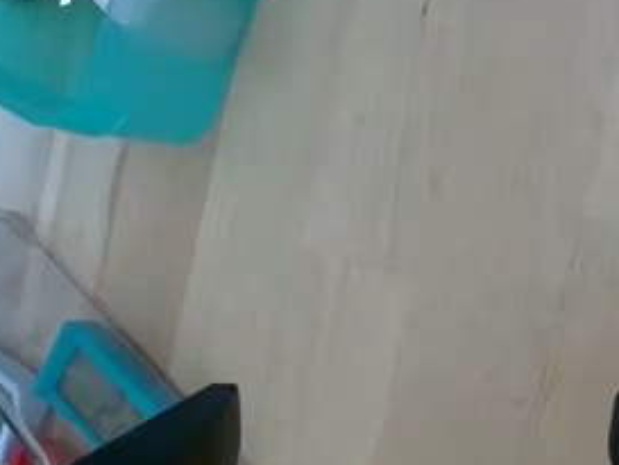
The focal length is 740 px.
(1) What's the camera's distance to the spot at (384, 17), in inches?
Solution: 10.1 inches.
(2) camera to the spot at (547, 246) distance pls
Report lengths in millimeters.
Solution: 215 millimeters.
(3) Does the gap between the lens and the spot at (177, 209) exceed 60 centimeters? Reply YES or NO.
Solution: NO.
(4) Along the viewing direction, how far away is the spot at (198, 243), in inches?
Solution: 11.3 inches.
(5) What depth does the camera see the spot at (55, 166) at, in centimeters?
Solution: 33.8 centimeters.
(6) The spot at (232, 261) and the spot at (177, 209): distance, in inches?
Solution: 1.4 inches.
